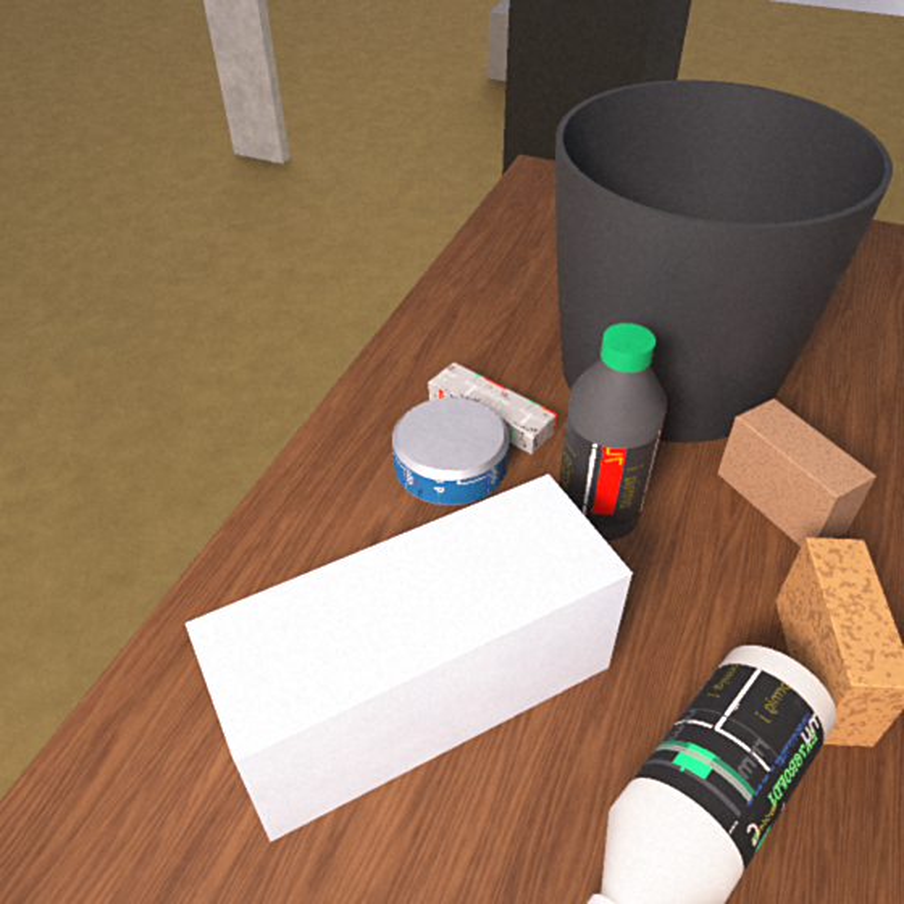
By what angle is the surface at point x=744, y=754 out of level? around 10 deg
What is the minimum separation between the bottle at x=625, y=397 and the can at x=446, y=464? around 4.1 centimeters
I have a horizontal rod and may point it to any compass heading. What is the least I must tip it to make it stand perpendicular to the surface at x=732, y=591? around 90 deg
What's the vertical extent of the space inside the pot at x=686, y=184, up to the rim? around 19.5 centimeters
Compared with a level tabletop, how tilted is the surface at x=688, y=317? around 84 deg
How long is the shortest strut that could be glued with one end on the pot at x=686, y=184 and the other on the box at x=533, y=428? around 3.5 centimeters
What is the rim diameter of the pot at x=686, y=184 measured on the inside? around 21.0 centimeters
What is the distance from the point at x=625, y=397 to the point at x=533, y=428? around 13.8 centimeters
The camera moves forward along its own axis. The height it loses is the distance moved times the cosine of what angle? around 45 deg
